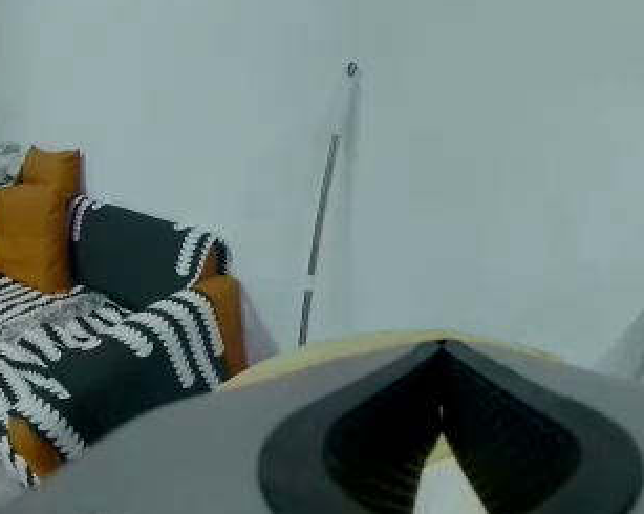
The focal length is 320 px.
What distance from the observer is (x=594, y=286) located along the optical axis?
642 millimetres

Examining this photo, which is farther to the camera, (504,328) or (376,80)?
(504,328)

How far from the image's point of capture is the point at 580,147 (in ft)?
1.740

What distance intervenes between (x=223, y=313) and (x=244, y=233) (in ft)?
0.736

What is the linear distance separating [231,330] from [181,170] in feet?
1.560

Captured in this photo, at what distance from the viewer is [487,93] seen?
570mm

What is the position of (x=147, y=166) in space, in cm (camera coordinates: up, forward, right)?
(25.6, 99.6, -56.1)

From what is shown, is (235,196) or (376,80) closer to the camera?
(376,80)

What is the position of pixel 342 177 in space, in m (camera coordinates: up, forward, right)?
(0.194, 0.772, 0.046)

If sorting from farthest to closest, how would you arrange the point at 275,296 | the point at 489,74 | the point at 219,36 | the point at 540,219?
the point at 275,296
the point at 219,36
the point at 540,219
the point at 489,74

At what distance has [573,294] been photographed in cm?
67.2

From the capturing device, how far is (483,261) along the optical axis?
725 millimetres

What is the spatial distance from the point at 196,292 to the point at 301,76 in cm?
61.3

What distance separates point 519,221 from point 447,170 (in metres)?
0.220

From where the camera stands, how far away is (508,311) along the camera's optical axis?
0.755m

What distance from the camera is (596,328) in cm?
68.4

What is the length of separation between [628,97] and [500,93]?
33.3cm

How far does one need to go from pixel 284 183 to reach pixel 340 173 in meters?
0.158

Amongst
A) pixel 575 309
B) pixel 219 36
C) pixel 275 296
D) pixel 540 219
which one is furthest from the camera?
pixel 275 296

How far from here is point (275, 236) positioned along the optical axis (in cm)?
90.8

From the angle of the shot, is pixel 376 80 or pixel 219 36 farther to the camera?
pixel 219 36

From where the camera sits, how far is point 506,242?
0.685 m

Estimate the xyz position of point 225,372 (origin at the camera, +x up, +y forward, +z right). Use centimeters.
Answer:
(-30.8, 89.6, -26.5)
